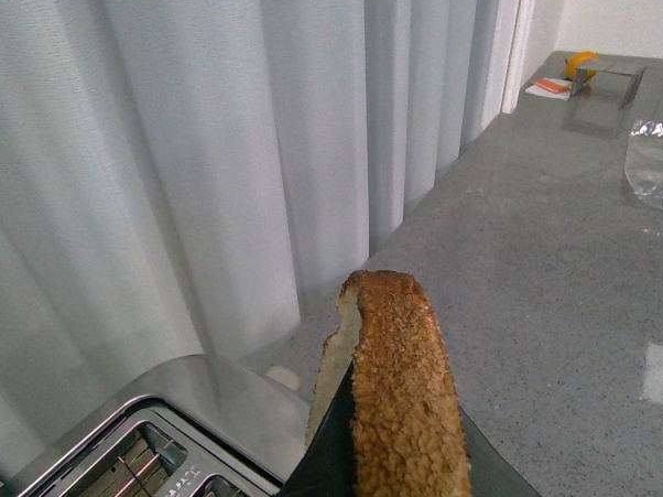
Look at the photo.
### Given 80 cm, is pixel (85, 355) nearer the camera than that?
A. No B. Yes
B.

### How much distance separates the camera from pixel (414, 380)?
A. 10.3 cm B. 7.1 cm
B.

### Please compute the straight-line distance between pixel (507, 131) and pixel (112, 289).
A. 57.7 cm B. 83.5 cm C. 120.8 cm
B.

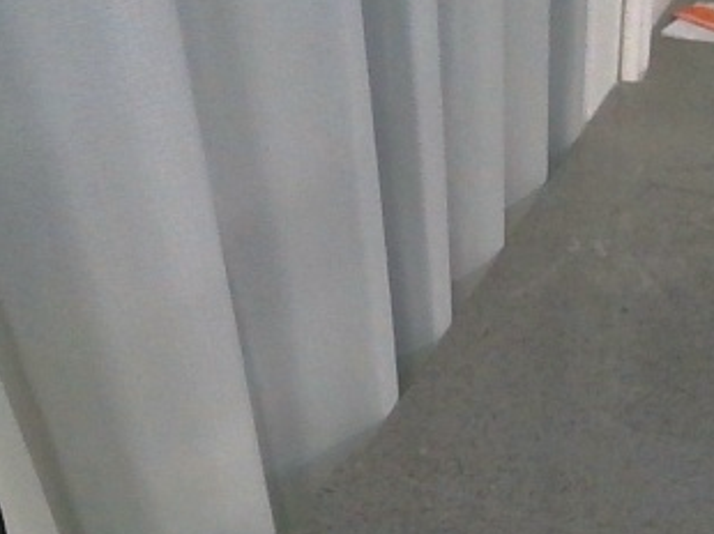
### Given 100 cm, is pixel (374, 378) nearer the camera than that?
A. Yes B. No
A.

### How much distance separates the camera from pixel (565, 452)?
A. 89.0 cm B. 58.3 cm C. 38.2 cm D. 25.0 cm
B.

### Please compute the straight-line distance between pixel (374, 378) and pixel (427, 300).
A. 7.8 cm B. 16.5 cm C. 3.7 cm
A.

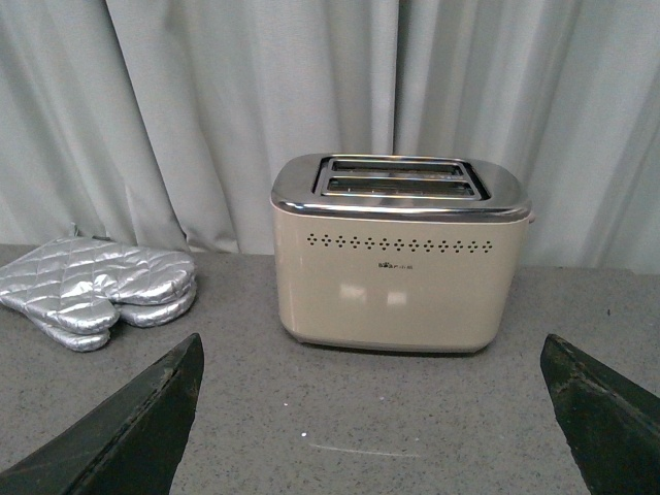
### Given 23 cm, is pixel (3, 291) nearer the camera than that?
A. No B. Yes
A.

### How much distance separates the camera from pixel (204, 169)?
A. 30.6 cm B. 58.2 cm
B.

### Please compute the straight-line distance between pixel (3, 291) and pixel (523, 31).
A. 313.0 cm B. 148.5 cm C. 70.4 cm
C.

